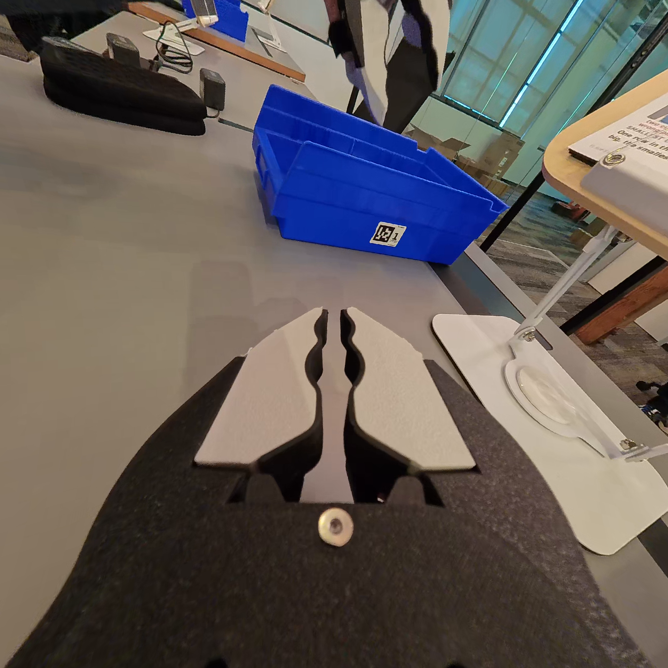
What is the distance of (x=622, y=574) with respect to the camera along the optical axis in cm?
18.8

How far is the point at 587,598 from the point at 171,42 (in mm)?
1564

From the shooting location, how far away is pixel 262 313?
235 mm

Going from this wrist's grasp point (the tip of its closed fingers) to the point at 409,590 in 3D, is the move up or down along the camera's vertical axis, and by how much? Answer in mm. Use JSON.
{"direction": "down", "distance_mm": 49}

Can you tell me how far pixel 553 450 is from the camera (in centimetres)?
23.8

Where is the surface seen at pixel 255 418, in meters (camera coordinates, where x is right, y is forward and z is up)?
(-0.020, 0.073, -0.022)

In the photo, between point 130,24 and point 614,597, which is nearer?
point 614,597

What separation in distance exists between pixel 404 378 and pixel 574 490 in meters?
0.24

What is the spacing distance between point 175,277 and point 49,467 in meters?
0.15

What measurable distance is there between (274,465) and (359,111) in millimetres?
1613

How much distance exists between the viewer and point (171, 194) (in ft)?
0.99

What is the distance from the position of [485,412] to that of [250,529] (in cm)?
6.3

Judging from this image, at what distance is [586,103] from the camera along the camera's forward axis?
14.918 ft

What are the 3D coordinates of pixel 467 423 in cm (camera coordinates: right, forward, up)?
(3.5, 7.3, -2.3)

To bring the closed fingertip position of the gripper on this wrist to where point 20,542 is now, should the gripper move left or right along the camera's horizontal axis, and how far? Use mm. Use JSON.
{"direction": "left", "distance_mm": 124}

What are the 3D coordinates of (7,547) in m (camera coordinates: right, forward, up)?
(-0.125, 0.108, -0.082)

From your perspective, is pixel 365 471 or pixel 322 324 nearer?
pixel 365 471

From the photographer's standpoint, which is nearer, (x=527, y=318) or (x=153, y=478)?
(x=153, y=478)

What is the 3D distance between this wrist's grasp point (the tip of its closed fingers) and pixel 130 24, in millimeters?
1545

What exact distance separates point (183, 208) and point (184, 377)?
0.689 feet

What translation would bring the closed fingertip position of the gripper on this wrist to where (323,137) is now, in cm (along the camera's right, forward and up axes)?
(-1.7, 27.6, 28.3)

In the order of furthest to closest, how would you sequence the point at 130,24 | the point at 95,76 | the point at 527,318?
the point at 130,24
the point at 95,76
the point at 527,318

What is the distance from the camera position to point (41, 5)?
0.21 m

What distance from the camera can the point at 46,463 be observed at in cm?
12.7

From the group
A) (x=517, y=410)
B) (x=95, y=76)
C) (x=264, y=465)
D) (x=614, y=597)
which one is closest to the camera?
(x=264, y=465)

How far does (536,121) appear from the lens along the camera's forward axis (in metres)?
4.96

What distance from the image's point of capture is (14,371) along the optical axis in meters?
0.15
